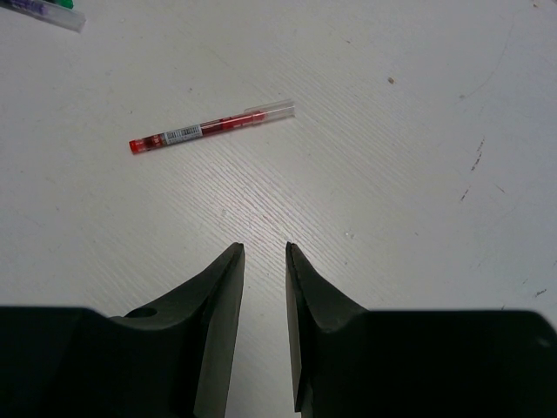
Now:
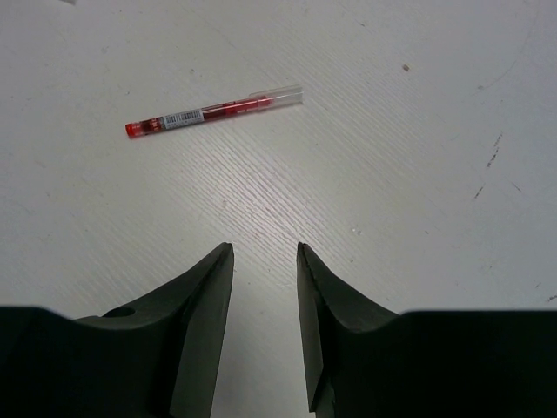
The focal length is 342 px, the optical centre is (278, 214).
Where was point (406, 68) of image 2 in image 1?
[391, 81]
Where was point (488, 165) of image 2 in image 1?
[473, 168]
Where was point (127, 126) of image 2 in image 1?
[131, 143]
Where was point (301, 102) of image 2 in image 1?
[293, 115]
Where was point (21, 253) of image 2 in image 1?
[33, 265]
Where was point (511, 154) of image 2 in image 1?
[494, 158]
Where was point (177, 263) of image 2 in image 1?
[180, 270]
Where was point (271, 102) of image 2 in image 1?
[265, 116]
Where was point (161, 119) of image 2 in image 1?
[162, 135]
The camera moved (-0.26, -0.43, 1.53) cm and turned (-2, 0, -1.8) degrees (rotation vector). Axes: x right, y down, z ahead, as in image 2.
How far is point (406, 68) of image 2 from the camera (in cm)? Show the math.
Same point in image 1: (391, 81)
Lens distortion: small
Corrected for the turn = (391, 81) rotated by (2, 0, 1.8) degrees = (397, 71)
Shift in x = 397 - 406 = -9 px, too small to triangulate
Depth by eye: about 30.3 cm
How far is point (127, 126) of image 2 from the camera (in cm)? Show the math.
Same point in image 1: (131, 143)
Lens distortion: small
Corrected for the turn = (131, 143) rotated by (2, 0, 1.8) degrees = (132, 126)
Shift in x = 132 - 127 = 5 px, too small to triangulate
Depth by eye: about 25.4 cm
